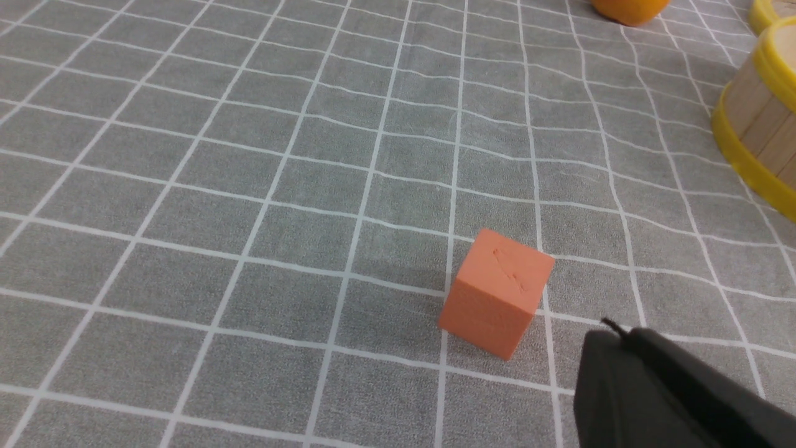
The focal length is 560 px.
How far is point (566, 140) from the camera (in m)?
0.37
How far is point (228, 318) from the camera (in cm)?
23.0
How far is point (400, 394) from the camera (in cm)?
22.0
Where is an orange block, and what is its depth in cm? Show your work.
Location: (497, 292)
Endpoints: (471, 343), (521, 244)
Span in the image = √((521 − 471)² + (343 − 244)²) = 111 px
True span ≈ 4.6 cm
Depth = focal length × true span / span in the image = 560 × 4.6 / 111 = 23.2 cm
